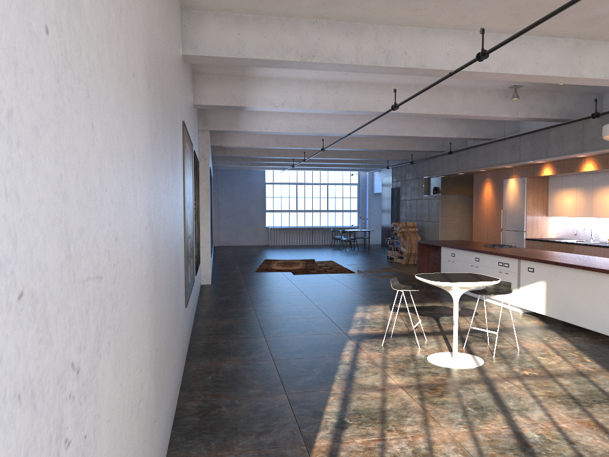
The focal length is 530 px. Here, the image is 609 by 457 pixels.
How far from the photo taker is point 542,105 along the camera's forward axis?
10.2 meters

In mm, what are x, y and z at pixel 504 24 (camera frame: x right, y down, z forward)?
(2171, -2641, 6463)

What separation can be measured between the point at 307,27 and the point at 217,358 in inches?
158

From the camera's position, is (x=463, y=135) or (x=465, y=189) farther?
(x=465, y=189)

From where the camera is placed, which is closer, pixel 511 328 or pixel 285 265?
pixel 511 328

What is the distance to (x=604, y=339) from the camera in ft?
22.7

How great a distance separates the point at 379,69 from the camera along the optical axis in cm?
667

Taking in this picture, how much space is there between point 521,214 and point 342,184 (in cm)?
1440

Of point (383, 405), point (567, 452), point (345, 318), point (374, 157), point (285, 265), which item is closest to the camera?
point (567, 452)

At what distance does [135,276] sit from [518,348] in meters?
5.35

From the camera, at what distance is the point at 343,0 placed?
5.71m

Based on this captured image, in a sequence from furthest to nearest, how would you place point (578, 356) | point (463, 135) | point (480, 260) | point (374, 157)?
point (374, 157)
point (463, 135)
point (480, 260)
point (578, 356)

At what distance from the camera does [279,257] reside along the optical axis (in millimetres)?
18585

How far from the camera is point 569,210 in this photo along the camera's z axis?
1143 centimetres

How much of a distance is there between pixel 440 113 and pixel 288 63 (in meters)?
4.27

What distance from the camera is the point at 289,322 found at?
798cm

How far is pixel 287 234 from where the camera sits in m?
25.2

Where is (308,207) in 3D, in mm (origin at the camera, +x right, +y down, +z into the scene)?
(-906, -1561, 25656)

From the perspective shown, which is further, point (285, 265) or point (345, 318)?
point (285, 265)

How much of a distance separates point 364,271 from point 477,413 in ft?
33.6

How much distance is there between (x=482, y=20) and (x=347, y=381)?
4.50 meters

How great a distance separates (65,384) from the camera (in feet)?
4.14

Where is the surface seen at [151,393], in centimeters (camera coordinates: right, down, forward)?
(-96, 84, 290)
